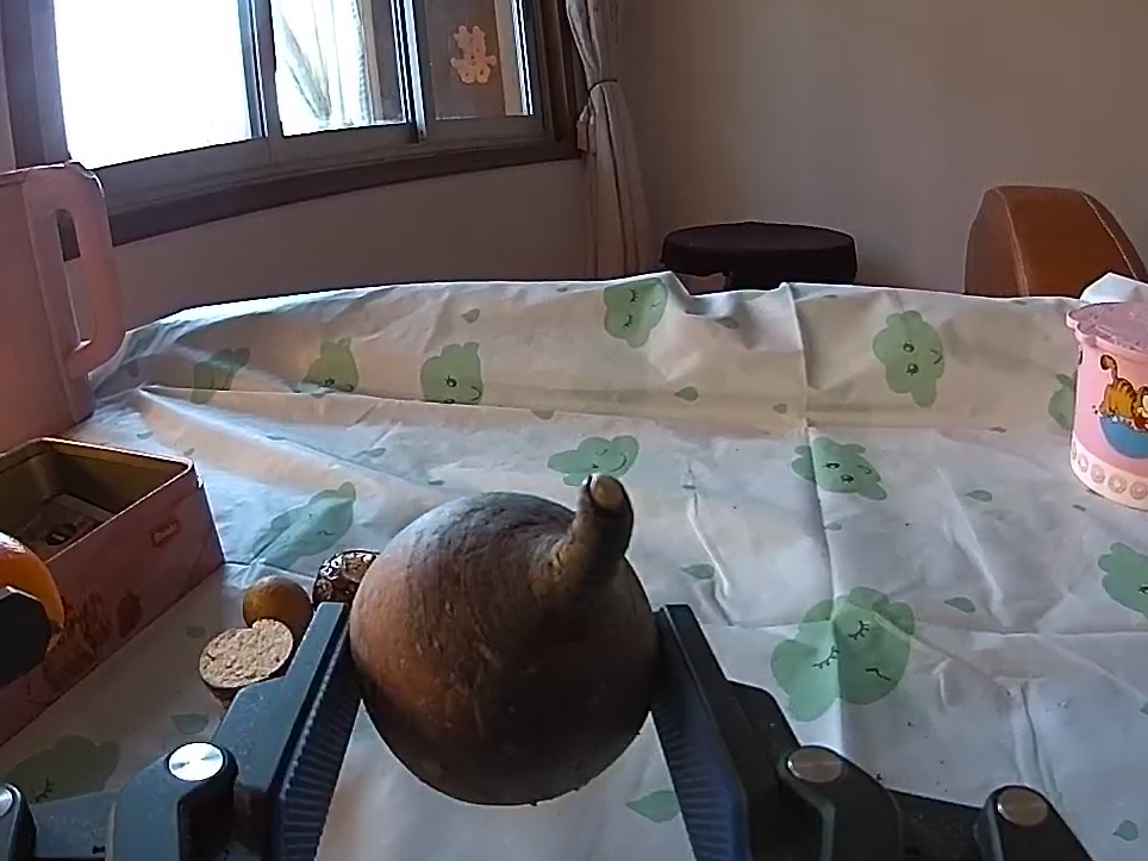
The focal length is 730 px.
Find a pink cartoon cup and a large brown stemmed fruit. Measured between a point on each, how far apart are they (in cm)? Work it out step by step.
Pink cartoon cup: at (1122, 392), depth ~ 25.0 cm
Large brown stemmed fruit: at (500, 629), depth ~ 9.2 cm
Difference across the image ~ 29.5 cm
Depth difference = 25.0 - 9.2 = 15.8 cm
Straight-line distance = sqrt(difference across the image**2 + depth difference**2) = sqrt(29.5**2 + 15.8**2) = 33.5 cm
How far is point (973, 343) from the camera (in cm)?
36.8
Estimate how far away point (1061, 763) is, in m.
0.150
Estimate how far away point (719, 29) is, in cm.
218.0
